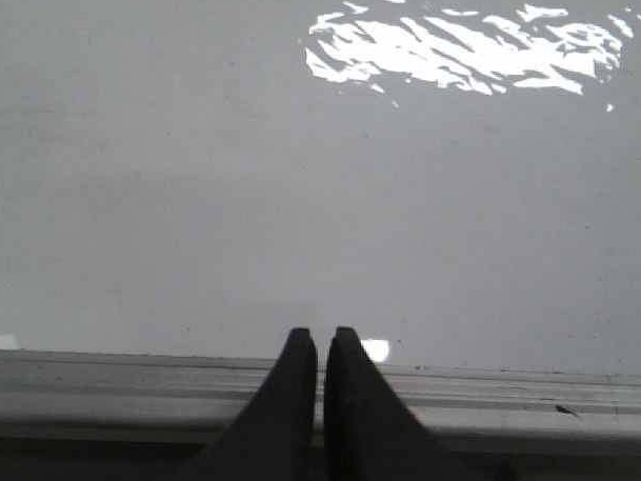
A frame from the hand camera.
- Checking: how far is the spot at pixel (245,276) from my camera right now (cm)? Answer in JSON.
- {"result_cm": 18.7}
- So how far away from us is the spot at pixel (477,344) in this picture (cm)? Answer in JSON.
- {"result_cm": 18.6}
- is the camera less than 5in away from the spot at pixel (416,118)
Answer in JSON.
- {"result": false}
